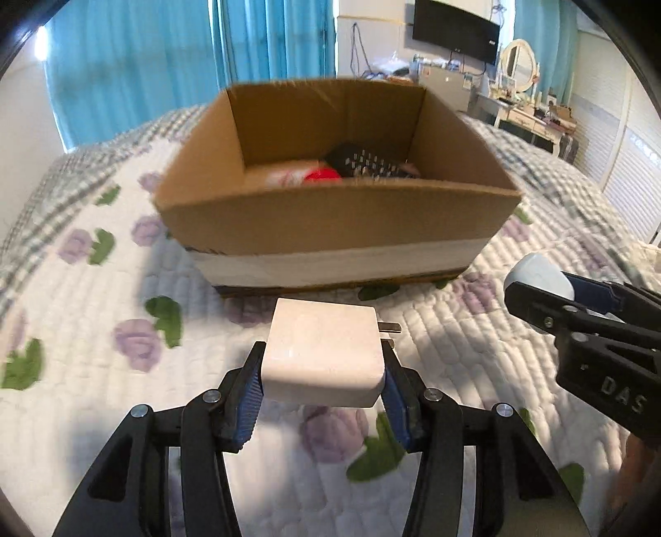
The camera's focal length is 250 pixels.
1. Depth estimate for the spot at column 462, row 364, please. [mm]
Approx. 158 mm.
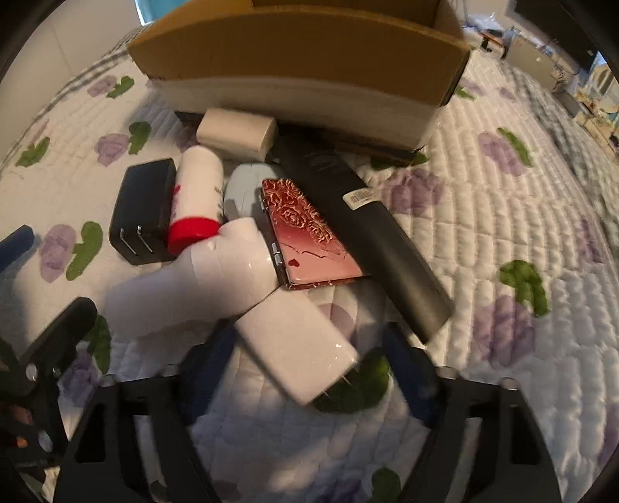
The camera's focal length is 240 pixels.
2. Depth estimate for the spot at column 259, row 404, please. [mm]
Approx. 107 mm.
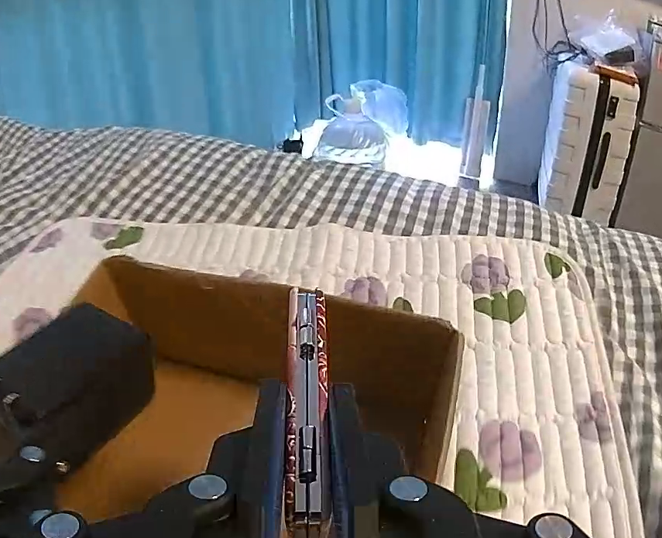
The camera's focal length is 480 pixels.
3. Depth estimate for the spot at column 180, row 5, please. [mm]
Approx. 1274 mm.
